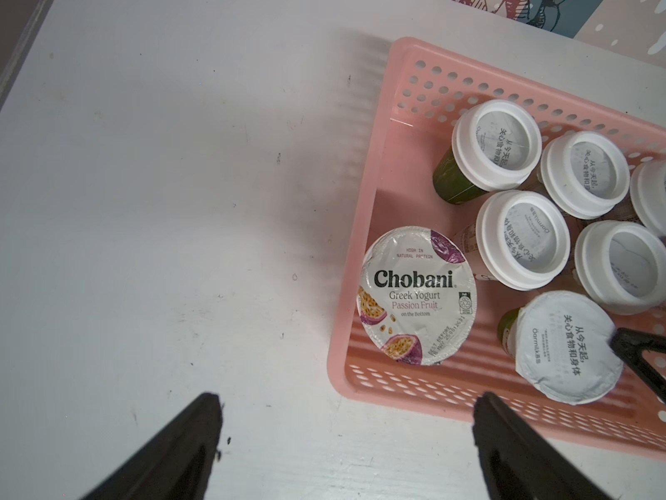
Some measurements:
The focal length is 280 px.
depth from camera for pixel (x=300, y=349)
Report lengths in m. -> 0.247 meters
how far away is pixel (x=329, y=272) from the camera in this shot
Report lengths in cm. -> 26.2 centimeters
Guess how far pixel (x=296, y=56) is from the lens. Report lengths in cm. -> 30.2 centimeters
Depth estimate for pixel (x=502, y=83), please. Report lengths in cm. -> 23.1 centimeters
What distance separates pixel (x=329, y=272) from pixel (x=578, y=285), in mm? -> 209 millimeters
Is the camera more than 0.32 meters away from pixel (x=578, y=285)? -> no
